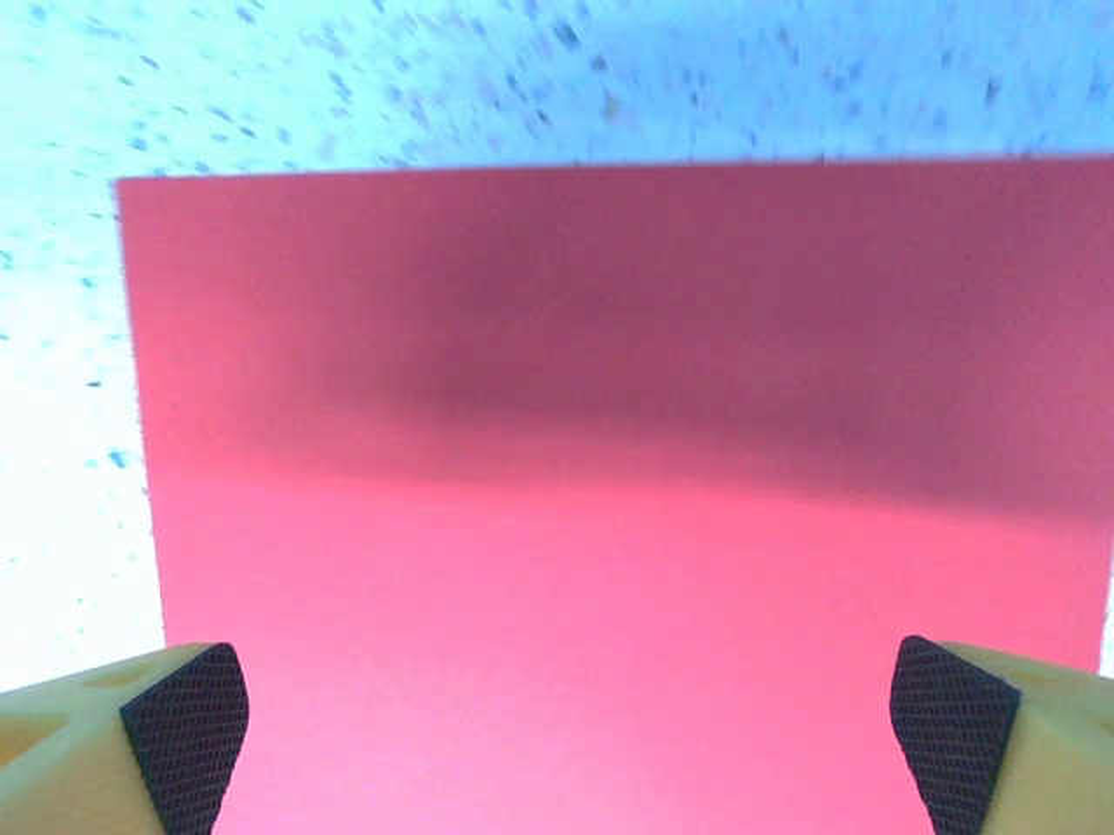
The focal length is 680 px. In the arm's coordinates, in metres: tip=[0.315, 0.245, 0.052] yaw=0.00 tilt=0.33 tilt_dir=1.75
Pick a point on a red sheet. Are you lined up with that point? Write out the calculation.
Red sheet: pixel (610, 524)
Where the gripper would land: (582, 562)
Offset right in the image: about 0.005 m
Offset up in the image: about 0.008 m
Image right, in the arm's axes = (cos(yaw), sin(yaw)) = (cos(0.00), sin(0.00)) = (1.000, 0.000)
Image up, in the arm's axes = (-sin(yaw), cos(yaw)) = (0.000, 1.000)
Move = offset right * image right + offset up * image up = 0.005 * (1.000, 0.000) + 0.008 * (0.000, 1.000) = (0.005, 0.008) m
Goal = tip + move = (0.315, 0.245) + (0.005, 0.008) = (0.320, 0.253) m
Length of the move = sqrt(0.005^2 + 0.008^2) = 0.009 m
Lined up (within 0.02 m)? 0.009 < 0.02, so yes
